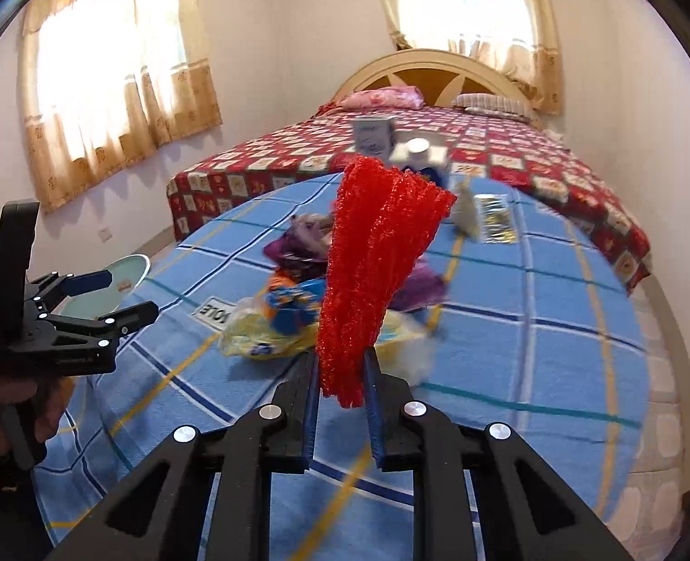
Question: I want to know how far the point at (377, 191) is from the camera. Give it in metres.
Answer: 0.100 metres

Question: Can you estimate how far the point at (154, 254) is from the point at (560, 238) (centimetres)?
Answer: 217.9 centimetres

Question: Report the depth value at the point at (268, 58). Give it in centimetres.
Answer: 209.1 centimetres

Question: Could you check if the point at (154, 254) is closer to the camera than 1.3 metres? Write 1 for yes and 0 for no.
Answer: 0

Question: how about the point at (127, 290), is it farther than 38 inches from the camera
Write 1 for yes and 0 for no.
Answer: 0

